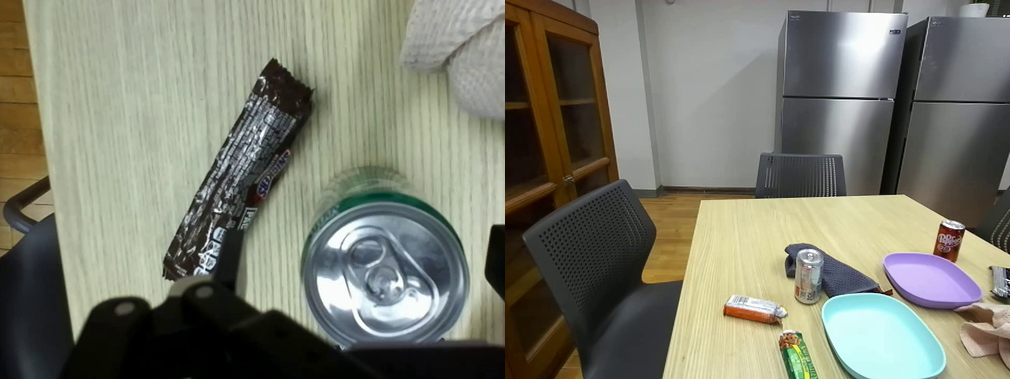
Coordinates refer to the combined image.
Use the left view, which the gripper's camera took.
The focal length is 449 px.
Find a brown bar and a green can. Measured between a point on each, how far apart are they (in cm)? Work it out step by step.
Brown bar: at (239, 170), depth ≈ 22.3 cm
Green can: at (386, 279), depth ≈ 14.8 cm
Offset across the image ≈ 6.8 cm
Depth offset = 22.3 - 14.8 = 7.5 cm
Total distance = √(offset across the image² + depth offset²) = √(6.8² + 7.5²) = 10.1 cm
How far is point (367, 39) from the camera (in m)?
0.23
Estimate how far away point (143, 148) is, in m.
0.26
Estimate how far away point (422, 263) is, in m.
0.14
